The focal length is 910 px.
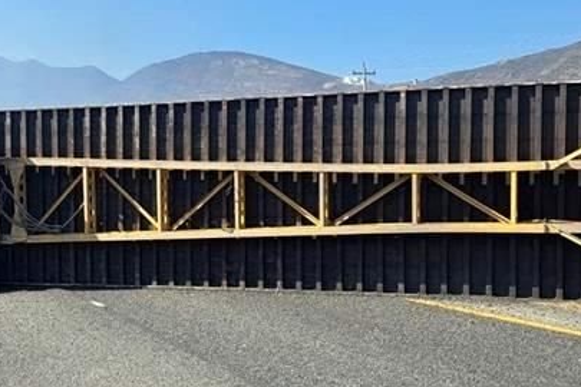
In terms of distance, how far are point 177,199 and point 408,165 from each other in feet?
11.8

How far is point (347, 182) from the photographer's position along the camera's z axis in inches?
497

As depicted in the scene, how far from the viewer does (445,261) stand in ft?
39.7

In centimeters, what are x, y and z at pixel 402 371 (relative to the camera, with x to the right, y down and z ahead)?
(87, 142, 752)

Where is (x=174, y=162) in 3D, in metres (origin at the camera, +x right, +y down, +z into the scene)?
(-1.73, -0.46, 13.43)

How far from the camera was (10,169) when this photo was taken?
14.1m

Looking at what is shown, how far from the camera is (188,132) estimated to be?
13539 mm

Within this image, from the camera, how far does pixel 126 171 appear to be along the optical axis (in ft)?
45.6

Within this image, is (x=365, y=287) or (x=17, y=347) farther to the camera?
(x=365, y=287)

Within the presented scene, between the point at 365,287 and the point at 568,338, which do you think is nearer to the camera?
the point at 568,338

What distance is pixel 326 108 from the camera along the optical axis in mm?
12696

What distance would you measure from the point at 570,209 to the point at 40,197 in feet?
25.5

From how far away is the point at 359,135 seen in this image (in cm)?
1247

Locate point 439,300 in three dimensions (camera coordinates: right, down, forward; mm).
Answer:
(1813, 1324, 11793)

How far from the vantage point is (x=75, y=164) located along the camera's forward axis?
546 inches

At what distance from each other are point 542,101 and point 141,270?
6.14 metres

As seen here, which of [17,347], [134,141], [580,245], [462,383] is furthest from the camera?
[134,141]

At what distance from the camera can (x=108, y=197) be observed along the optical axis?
1401 cm

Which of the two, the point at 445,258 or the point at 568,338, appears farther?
the point at 445,258

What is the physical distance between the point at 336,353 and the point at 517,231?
4132 mm

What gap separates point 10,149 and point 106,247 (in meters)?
2.35

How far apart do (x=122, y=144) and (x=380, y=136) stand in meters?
4.07

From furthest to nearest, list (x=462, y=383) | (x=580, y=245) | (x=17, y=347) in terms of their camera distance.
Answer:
(x=580, y=245), (x=17, y=347), (x=462, y=383)
